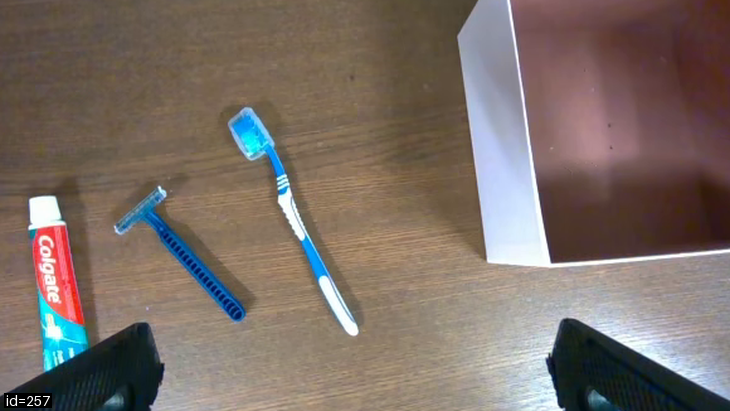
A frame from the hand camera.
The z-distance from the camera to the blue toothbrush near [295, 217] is 0.308 m.
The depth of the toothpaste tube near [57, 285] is 0.282 m.
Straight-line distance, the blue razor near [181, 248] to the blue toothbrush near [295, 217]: 0.087 m.
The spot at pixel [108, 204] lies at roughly 0.307 m from the camera.
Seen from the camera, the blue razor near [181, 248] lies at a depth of 0.301 m.
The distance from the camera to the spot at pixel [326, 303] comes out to 0.311 m.
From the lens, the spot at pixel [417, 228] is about 0.322 m away.
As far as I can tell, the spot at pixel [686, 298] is 0.331 m from the camera.
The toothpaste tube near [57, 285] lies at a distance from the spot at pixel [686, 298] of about 0.479 m.
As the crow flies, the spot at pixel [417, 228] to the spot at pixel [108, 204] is 0.238 m.
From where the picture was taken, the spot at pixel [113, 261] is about 0.303 m away.
